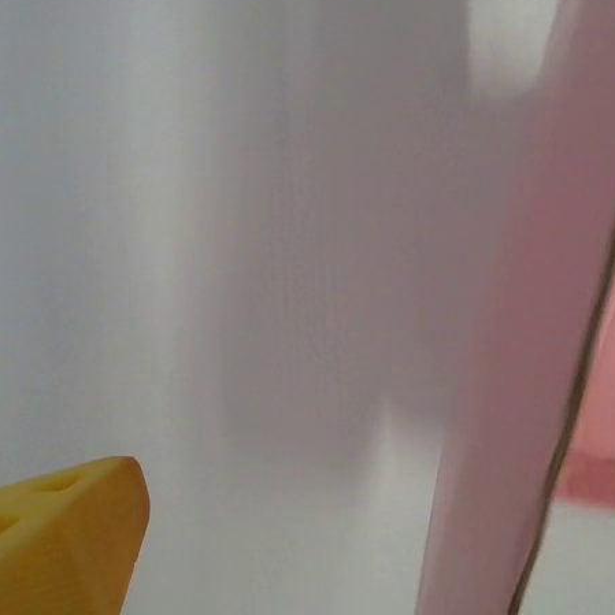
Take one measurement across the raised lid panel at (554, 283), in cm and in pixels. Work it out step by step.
Actual size ≈ 4.6 cm
Opposite edges: (496, 267), (605, 298)
Apparent size = sqrt((605 - 496)^2 + (298 - 267)^2) = 113 px
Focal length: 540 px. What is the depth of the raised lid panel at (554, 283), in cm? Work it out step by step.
Distance = focal length * actual size / apparent size = 540 * 4.6 / 113 = 22.0 cm
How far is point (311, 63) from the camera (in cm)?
23.2
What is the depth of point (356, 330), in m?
0.237
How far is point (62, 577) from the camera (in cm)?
7.1
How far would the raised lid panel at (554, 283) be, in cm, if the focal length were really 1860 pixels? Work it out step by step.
Distance = focal length * actual size / apparent size = 1860 * 4.6 / 113 = 75.7 cm
